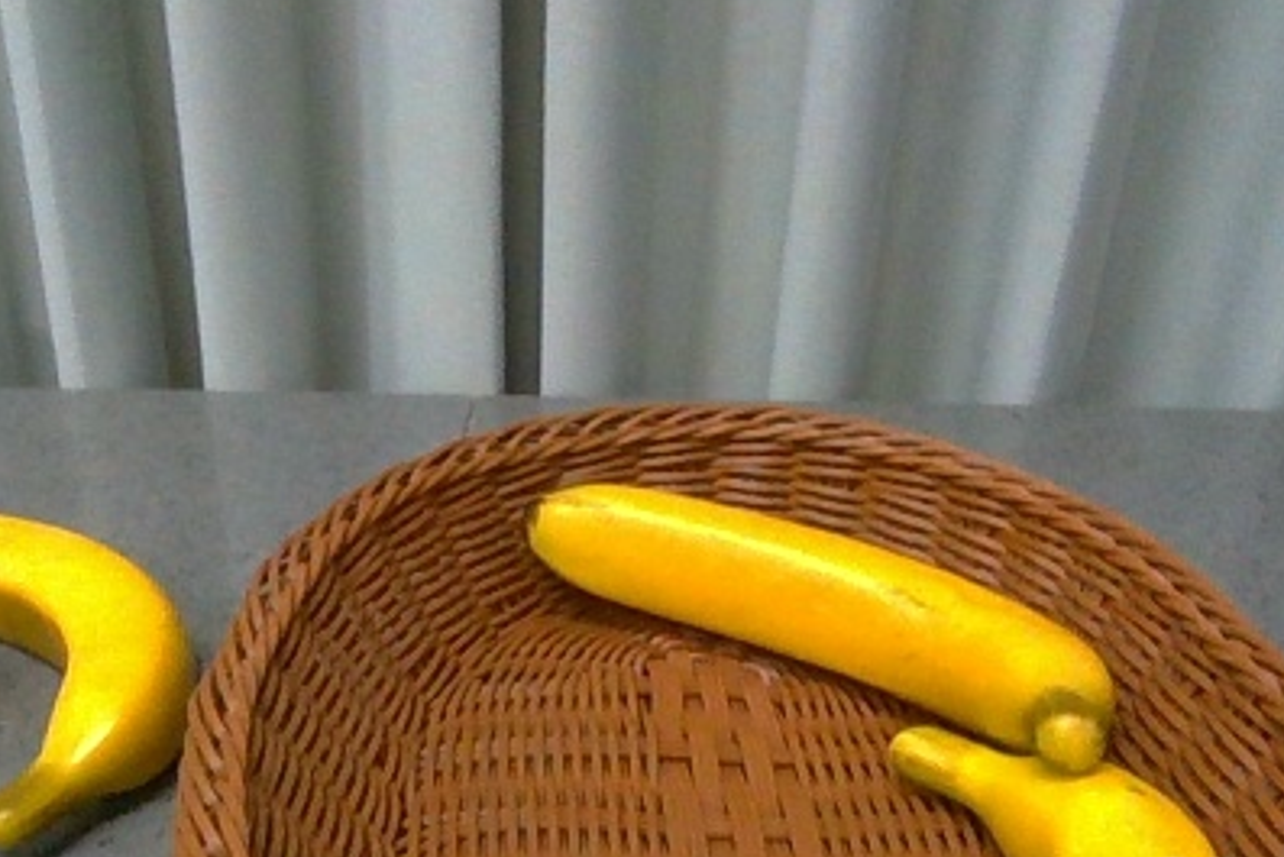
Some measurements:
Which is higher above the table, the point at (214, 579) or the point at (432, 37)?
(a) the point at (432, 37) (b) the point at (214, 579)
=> (a) the point at (432, 37)
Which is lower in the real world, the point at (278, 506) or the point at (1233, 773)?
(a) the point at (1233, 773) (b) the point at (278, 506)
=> (b) the point at (278, 506)
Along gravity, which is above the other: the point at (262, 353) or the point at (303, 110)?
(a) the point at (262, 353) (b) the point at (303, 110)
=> (b) the point at (303, 110)
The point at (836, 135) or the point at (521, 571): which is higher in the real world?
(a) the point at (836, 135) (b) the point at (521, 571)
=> (a) the point at (836, 135)
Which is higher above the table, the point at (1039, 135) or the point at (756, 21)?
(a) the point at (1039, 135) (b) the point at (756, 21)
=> (b) the point at (756, 21)
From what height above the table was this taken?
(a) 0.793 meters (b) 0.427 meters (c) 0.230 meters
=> (c) 0.230 meters
